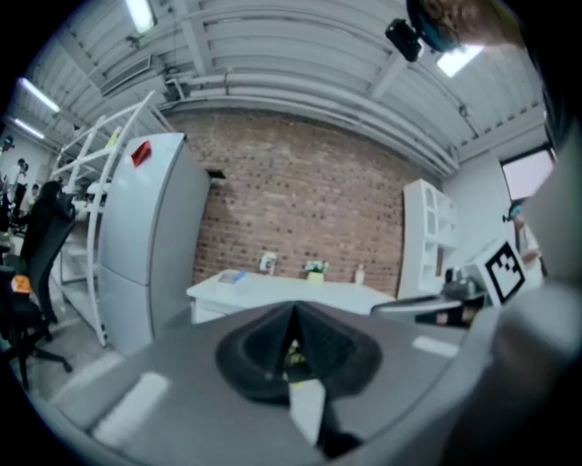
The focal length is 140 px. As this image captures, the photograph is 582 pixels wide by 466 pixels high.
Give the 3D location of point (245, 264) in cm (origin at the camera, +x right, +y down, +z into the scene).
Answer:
(-38.7, 26.1, 111.1)

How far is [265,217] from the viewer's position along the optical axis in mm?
1169

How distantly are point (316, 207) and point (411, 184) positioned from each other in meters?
1.23

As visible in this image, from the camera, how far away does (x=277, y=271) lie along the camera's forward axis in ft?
3.75

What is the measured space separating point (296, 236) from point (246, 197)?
0.55 metres

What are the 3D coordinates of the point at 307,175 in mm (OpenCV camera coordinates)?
(154, -564, 1259)

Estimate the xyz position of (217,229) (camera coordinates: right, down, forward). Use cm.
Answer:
(-64.0, -3.2, 110.2)

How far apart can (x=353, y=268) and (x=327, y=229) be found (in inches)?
17.87

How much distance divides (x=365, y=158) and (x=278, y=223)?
127.6cm

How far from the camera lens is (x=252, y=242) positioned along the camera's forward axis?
1.14m

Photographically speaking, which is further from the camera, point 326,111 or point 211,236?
point 326,111

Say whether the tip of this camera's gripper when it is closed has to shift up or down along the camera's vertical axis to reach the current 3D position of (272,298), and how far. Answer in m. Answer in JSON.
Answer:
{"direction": "down", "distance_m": 0.264}

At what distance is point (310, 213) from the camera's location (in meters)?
1.23

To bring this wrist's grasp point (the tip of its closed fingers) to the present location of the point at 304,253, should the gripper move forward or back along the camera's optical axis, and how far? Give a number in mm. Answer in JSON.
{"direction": "forward", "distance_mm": 1078}

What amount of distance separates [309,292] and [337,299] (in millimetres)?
178

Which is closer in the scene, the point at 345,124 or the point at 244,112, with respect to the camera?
the point at 244,112

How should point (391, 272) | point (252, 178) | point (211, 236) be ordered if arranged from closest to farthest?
point (211, 236), point (252, 178), point (391, 272)

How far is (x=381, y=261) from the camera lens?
4.265 ft

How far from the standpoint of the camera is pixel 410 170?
1.51m

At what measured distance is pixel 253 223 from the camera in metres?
1.15

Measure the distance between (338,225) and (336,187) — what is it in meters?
0.39

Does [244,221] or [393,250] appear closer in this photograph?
[244,221]

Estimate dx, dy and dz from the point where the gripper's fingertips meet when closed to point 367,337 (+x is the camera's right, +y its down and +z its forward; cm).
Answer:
(2.5, -0.9, -6.4)

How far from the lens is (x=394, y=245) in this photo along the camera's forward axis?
1.34 metres

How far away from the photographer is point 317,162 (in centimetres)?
128.9

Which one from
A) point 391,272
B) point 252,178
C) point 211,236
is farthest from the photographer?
point 391,272

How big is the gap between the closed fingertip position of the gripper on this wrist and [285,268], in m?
1.07
